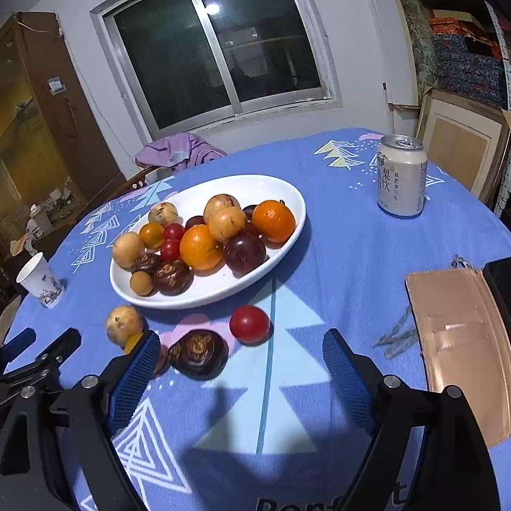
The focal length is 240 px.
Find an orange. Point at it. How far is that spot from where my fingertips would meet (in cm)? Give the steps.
Where the fingertips would meet: pixel (244, 335), depth ≈ 12.9 cm
Orange: pixel (200, 250), depth ≈ 23.9 cm
Ahead = object depth - fingertip depth = 23.9 - 12.9 = 11.0 cm
Right of the fingertips ≈ -4.3 cm
Down from the fingertips ≈ -5.4 cm
Straight-line distance = √(ahead² + right² + down²) = √(11.0² + (-4.3)² + (-5.4)²) = 13.0 cm
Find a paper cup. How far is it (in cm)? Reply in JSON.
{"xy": [36, 277], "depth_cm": 29.5}
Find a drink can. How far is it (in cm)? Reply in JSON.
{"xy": [401, 157], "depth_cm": 19.8}
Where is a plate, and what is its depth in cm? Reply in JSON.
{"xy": [248, 188], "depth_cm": 35.2}
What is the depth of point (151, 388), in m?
0.187
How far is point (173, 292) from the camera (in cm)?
24.1
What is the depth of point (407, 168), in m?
0.200
